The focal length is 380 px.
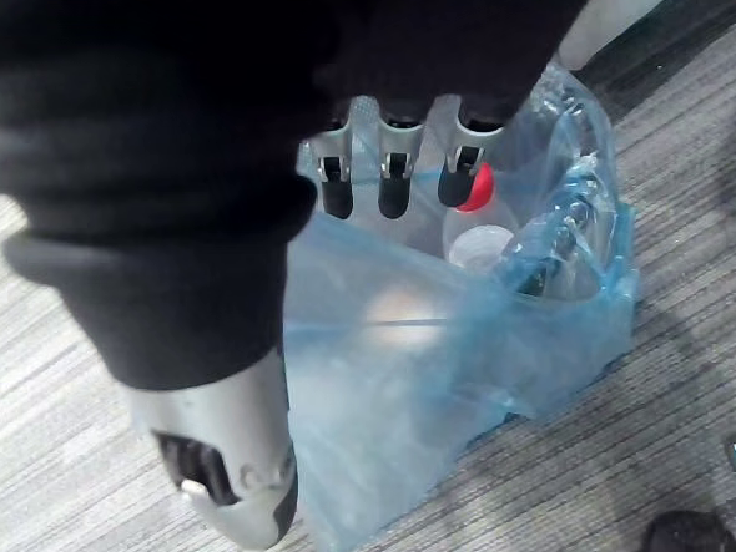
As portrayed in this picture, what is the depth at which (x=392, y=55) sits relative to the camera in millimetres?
65

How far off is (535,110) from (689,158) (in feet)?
1.022

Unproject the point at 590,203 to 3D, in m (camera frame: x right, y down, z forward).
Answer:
(0.123, -0.040, 0.215)

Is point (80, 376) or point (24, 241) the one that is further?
point (80, 376)

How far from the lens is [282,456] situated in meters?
0.126

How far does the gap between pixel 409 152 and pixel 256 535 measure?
0.586 ft

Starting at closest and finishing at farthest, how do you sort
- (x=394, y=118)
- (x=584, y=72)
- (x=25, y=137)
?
(x=25, y=137), (x=394, y=118), (x=584, y=72)

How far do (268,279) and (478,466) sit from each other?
0.320m

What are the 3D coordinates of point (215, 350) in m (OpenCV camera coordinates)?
(-0.042, 0.021, 0.102)

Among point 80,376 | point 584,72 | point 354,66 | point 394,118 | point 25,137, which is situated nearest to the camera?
point 25,137

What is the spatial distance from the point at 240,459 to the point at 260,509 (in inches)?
0.89

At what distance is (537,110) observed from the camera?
0.705ft

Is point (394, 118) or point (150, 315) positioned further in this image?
point (394, 118)

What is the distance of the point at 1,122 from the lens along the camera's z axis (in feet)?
0.207

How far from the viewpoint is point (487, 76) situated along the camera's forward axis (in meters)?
0.070

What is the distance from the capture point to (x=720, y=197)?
0.379 m

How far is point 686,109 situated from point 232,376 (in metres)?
0.559

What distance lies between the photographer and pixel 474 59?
0.066 m

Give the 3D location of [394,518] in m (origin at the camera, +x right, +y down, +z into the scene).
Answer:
(0.025, 0.227, 0.341)

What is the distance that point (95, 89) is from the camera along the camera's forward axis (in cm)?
6.2

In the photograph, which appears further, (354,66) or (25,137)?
(354,66)

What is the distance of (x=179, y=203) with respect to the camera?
79 mm
